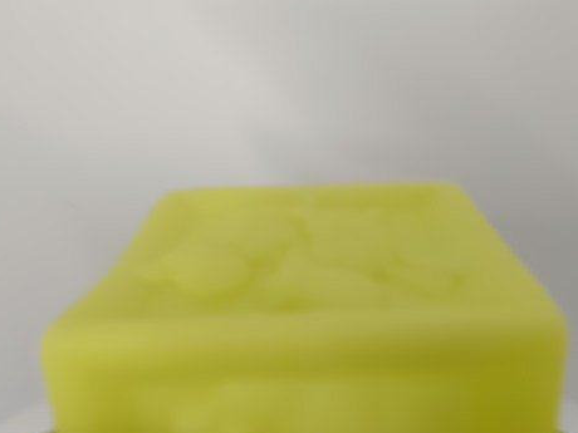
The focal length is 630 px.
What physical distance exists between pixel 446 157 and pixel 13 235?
126 mm

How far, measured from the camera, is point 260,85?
173mm

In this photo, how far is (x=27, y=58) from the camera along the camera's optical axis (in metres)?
0.172

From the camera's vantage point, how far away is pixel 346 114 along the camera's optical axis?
0.572 ft

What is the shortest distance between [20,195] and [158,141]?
0.043m

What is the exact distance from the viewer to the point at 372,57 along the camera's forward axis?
0.169m

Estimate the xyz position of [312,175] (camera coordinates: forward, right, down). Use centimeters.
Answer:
(18.0, 0.7, -1.2)

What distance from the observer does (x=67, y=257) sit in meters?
0.191

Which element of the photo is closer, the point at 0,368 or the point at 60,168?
the point at 60,168

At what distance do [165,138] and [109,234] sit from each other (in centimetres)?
3.3

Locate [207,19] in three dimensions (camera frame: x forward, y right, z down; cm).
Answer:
(16.7, -2.1, -5.2)

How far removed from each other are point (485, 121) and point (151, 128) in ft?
0.304

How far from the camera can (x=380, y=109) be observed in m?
0.174

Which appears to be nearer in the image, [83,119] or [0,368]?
[83,119]

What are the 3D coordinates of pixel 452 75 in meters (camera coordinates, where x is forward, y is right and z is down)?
(0.170, 0.044, -0.038)

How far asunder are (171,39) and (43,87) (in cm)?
3.7

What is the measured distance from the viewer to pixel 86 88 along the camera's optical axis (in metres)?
0.174

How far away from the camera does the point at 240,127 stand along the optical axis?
0.176 metres

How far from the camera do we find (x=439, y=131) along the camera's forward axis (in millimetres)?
175
